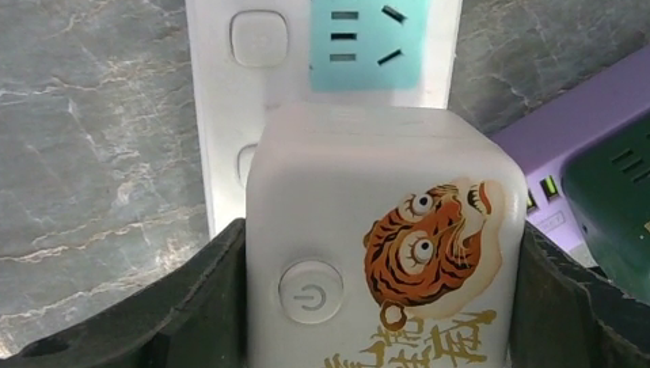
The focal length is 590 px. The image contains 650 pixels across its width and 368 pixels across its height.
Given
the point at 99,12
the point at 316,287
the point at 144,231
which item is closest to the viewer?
the point at 316,287

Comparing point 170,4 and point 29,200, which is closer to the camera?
point 170,4

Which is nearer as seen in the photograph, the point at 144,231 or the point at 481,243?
the point at 481,243

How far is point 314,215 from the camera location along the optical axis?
0.367ft

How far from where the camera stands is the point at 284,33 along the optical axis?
0.538 ft

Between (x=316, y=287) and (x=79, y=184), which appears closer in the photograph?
(x=316, y=287)

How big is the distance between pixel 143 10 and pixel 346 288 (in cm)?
11.7

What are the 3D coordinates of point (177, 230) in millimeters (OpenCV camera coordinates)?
(-55, 17, 233)

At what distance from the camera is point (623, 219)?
6.88 inches

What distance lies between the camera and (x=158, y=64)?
0.195 metres

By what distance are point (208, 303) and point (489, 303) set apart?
0.056 metres

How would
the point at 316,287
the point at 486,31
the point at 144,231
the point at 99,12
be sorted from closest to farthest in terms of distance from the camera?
the point at 316,287 → the point at 99,12 → the point at 486,31 → the point at 144,231

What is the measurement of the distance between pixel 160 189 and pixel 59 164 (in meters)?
0.034

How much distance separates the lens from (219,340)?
0.110 metres

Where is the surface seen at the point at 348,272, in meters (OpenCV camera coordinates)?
(0.005, 0.017, 0.115)

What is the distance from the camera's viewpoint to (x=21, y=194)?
0.214m

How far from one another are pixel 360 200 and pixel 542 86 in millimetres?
143

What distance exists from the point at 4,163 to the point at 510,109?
0.596 ft

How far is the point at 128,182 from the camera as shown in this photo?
0.218m

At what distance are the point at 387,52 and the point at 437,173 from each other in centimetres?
7.2

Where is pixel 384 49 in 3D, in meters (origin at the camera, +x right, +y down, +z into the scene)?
(0.018, -0.040, 0.172)

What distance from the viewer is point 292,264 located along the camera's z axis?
11.5cm

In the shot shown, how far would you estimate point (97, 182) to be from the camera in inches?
8.52
